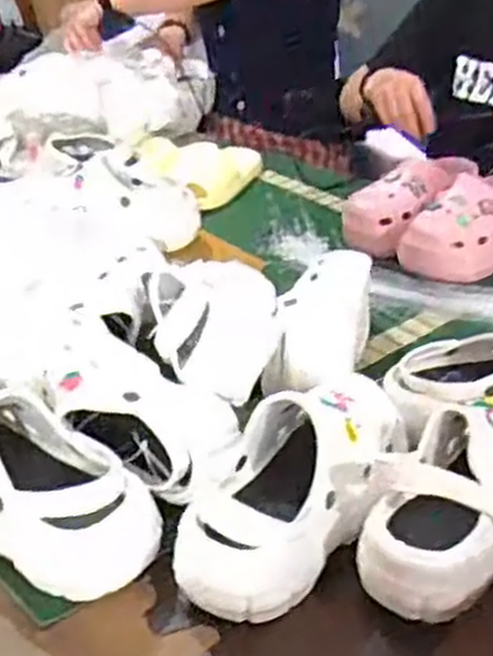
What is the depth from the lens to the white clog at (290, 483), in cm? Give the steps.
Edges: (370, 380), (208, 614)
Real size parallel to the image plane ≈ 23.6 cm
Apparent size = √((370 − 208)² + (614 − 380)²) = 285 px
Focal length ≈ 830 px
Distance from the camera = focal length × real size / apparent size = 830 × 23.6 / 285 = 68.7 cm
